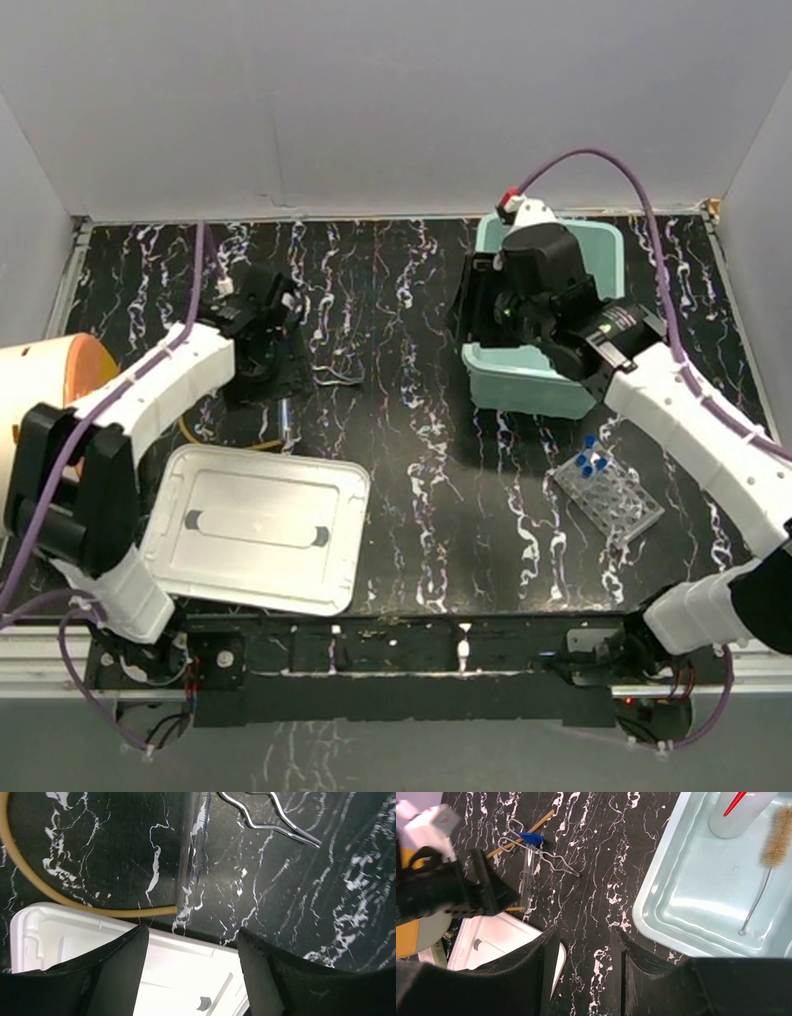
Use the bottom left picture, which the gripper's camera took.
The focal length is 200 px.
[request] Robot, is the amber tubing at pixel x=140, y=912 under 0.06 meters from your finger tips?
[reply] no
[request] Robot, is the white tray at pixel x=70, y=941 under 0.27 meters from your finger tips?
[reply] yes
